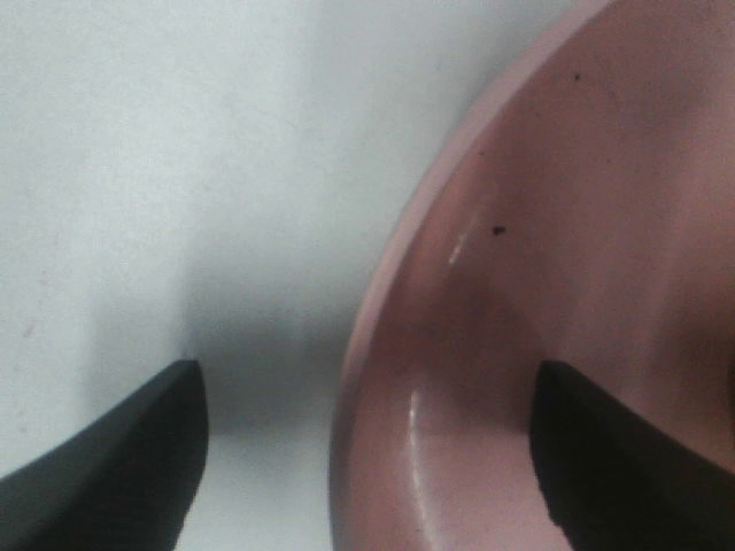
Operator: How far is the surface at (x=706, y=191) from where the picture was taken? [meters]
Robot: roughly 0.117 meters
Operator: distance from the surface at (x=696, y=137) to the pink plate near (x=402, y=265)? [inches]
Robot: roughly 2.5 inches
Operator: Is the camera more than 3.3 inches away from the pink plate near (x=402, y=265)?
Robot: yes
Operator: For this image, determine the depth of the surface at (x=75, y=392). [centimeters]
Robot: roughly 12.1 centimeters
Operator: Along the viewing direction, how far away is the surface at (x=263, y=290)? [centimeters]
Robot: roughly 12.0 centimeters
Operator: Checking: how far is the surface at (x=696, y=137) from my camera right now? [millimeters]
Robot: roughly 115 millimeters
